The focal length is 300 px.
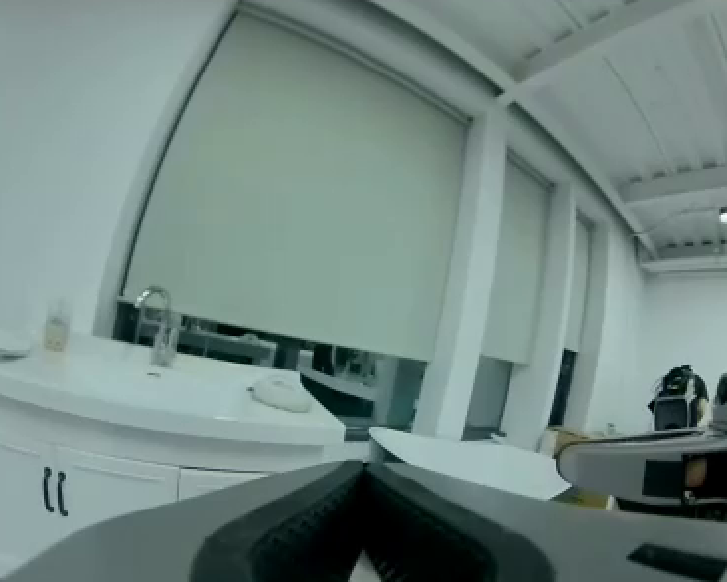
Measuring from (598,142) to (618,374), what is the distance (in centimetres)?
277.9

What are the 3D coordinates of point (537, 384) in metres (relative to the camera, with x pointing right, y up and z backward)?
(1.466, -0.764, -2.244)

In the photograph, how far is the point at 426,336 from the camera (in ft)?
5.606

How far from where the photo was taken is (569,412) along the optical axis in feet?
9.010

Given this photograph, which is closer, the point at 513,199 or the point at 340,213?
the point at 340,213

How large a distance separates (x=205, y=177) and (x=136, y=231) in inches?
14.30

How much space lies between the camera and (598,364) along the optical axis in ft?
8.809

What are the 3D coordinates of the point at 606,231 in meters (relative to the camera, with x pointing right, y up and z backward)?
(2.890, 0.761, -3.016)

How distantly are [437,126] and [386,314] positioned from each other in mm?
1333

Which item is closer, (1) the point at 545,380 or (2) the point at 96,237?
(2) the point at 96,237

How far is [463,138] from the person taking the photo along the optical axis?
6.563ft

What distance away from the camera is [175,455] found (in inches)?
20.65

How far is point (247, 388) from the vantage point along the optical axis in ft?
2.956

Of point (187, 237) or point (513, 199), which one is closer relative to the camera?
point (187, 237)

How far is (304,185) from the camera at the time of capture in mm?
1387

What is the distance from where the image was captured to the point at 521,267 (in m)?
2.323

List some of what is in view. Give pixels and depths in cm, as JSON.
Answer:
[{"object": "white vanity cabinet", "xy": [116, 428], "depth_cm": 46.8}]

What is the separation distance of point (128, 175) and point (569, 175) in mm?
3286
